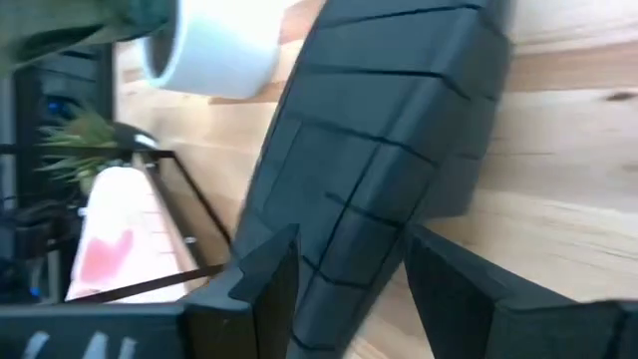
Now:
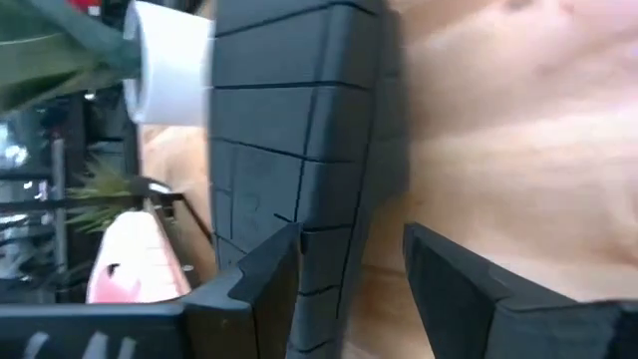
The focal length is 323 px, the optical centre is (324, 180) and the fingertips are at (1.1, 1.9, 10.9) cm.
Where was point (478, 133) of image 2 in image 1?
[545, 199]
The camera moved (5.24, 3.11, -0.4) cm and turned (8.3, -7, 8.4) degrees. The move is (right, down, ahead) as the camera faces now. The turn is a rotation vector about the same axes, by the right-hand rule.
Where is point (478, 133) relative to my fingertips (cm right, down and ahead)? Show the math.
Same point in image 1: (545, 199)
Lens distortion: small
With the camera's turn undone = (545, 199) rotated by (-8.3, 7, -8.4) degrees = (616, 211)
Shift in x = 616 − 478 = 138 px
Pixels from centre = 616 − 324 = 292 px
Depth = (focal length × move right − pixels from centre × move ahead) / shift = (323 × 5.24 − 292 × (-0.4)) / 138 = (1692.52 − (-116.8)) / 138 = 1809.32 / 138 = 13.1 cm
Right of the camera = (x − centre x) × depth / focal length = (478 − 324) × 13.1 / 323 = 6.2 cm
Down from the camera = (y − centre y) × depth / focal length = (133 − 180) × 13.1 / 323 = -1.9 cm
From the fingertips = (right, down, depth) − fingertips = (6.2, -1.9, 13.1) − (1.1, 1.9, 10.9) = (5.1, -3.8, 2.2) cm
Between the fingers? no
